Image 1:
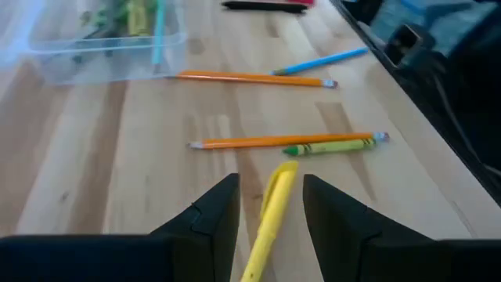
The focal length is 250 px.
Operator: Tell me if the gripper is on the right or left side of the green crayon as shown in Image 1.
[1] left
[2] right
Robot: 1
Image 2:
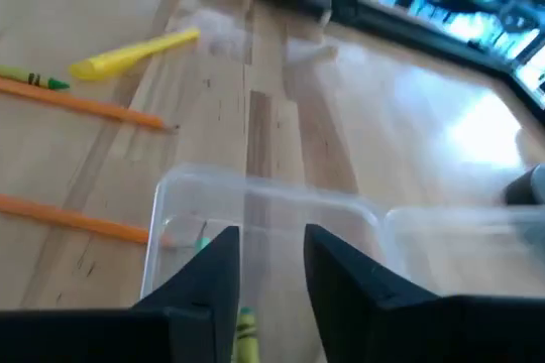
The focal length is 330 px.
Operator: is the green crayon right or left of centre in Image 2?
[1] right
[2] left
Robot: 2
